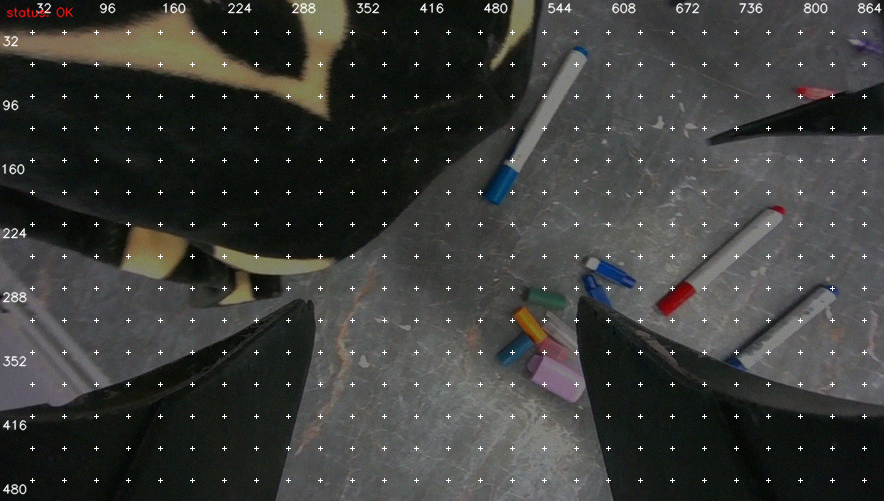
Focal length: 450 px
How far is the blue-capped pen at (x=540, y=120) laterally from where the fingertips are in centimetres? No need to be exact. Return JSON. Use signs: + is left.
{"left_cm": -8}
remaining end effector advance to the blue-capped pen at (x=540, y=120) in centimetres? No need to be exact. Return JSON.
{"result_cm": 23}
